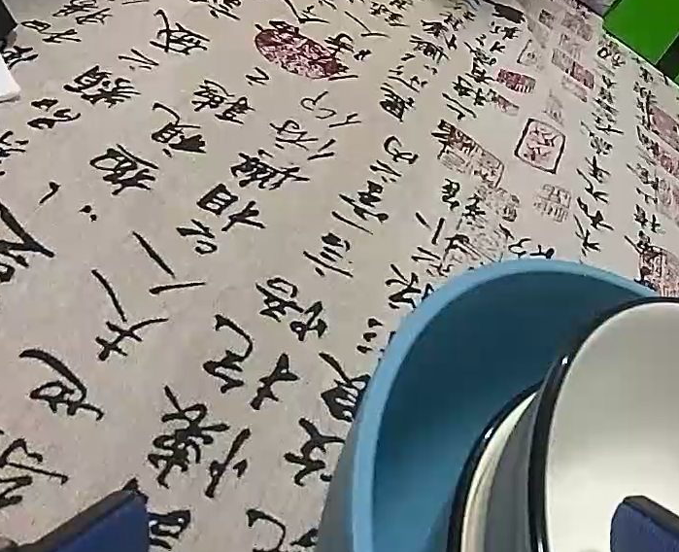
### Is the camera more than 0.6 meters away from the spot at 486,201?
No.

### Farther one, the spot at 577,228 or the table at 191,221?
The spot at 577,228.

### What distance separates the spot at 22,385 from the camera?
Approximately 0.167 meters.

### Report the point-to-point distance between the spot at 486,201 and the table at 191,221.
Approximately 0.138 meters.

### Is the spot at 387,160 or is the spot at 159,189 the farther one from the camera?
The spot at 387,160.

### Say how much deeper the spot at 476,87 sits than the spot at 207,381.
Approximately 0.192 meters.

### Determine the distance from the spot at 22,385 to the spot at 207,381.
Approximately 0.050 meters.

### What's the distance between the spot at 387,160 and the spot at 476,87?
Approximately 0.116 meters.

